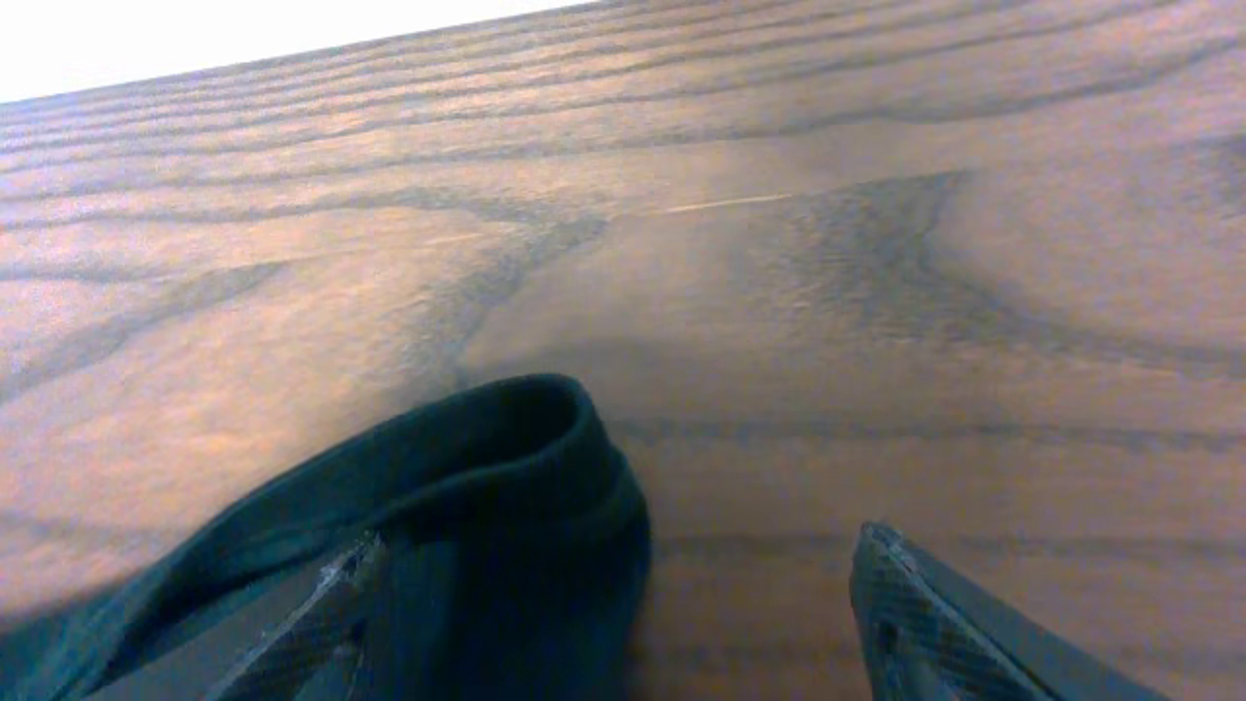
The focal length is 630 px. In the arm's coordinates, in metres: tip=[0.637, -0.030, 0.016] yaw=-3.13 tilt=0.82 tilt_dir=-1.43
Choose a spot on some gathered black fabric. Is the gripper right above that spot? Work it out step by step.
Gathered black fabric: pixel (464, 456)
Spot straight below the gripper: (630, 582)
Offset right in the image ≈ -0.032 m
Offset up in the image ≈ 0.022 m
Image right, in the arm's axes = (cos(yaw), sin(yaw)) = (cos(-3.13), sin(-3.13)) = (-1.000, -0.012)
Image up, in the arm's axes = (-sin(yaw), cos(yaw)) = (0.012, -1.000)
Move = offset right × image right + offset up × image up = -0.032 × (-1.000, -0.012) + 0.022 × (0.012, -1.000) = (0.032, -0.022) m
Goal = tip + move = (0.637, -0.030) + (0.032, -0.022) = (0.669, -0.052) m
Distance to move = √(0.032² + (-0.022)²) = 0.039 m
Lined up (within 0.02 m)? 0.039 ≥ 0.02, so no
